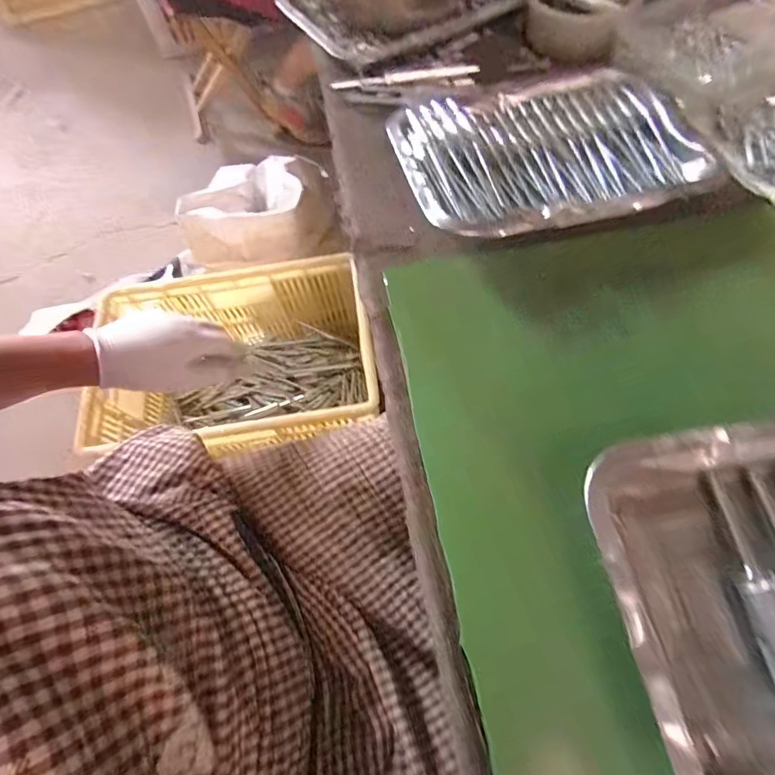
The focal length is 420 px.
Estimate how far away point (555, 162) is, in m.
0.36
